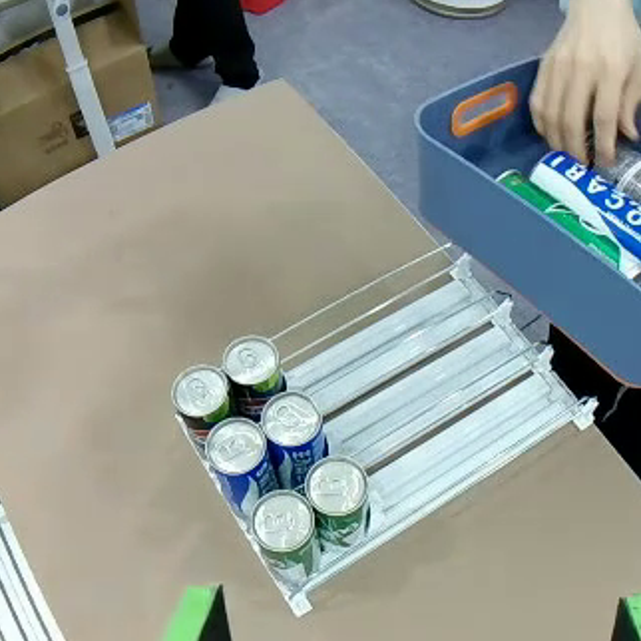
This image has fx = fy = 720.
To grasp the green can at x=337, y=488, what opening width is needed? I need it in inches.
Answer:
It measures about 1.8in.
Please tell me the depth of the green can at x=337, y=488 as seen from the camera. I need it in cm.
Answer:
I'd estimate 58.0cm.
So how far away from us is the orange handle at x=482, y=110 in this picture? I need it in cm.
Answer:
Estimated at 57.5cm.
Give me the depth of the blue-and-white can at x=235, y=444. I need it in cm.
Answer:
58.8cm or so.
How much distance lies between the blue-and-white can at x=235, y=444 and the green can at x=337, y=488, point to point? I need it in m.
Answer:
About 0.093m, straight-line.
